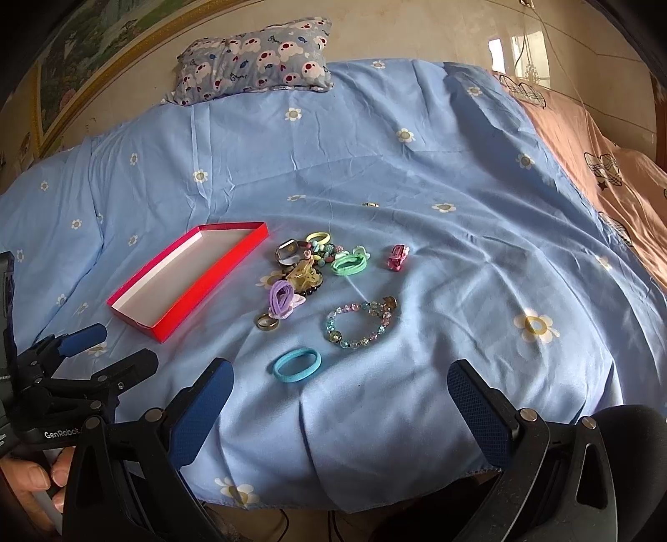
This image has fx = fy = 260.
Please tell me the depth of pixel 218,395 as seen from the camera. In meters, please.
=> The depth is 0.088 meters.
Depth comparison between pixel 322,297 and pixel 422,460: which is farther?
=> Pixel 322,297 is more distant.
What's the camera's distance to pixel 498,196? In meters, please.
=> It's roughly 0.466 meters from the lens.
Work out how far pixel 467,279 is from the camera's viewpoint. In meters, please.
=> Its depth is about 0.260 meters.
What's the depth of pixel 387,231 in this frame? In meters, please.
=> Maybe 0.380 meters.
How far does the camera sit from pixel 490,305? In meters, please.
=> Roughly 0.226 meters.
Find the real distance, not the image one, between pixel 322,297 and pixel 467,279. In meters, please.
=> Roughly 0.163 meters.
distance from pixel 490,305 to pixel 498,196? In meters, please.
=> Somewhere around 0.381 meters.
